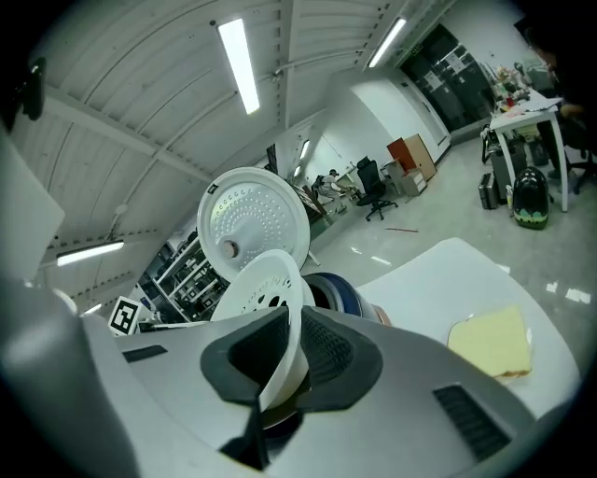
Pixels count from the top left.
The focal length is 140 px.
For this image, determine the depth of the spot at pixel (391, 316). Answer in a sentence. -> It's roughly 0.27 m from the lens.
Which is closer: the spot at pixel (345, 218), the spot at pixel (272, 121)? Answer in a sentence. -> The spot at pixel (272, 121) is in front.
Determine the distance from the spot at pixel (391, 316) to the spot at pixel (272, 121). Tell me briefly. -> Just about 3.52 m.
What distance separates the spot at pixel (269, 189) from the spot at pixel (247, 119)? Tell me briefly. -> ~2.75 m
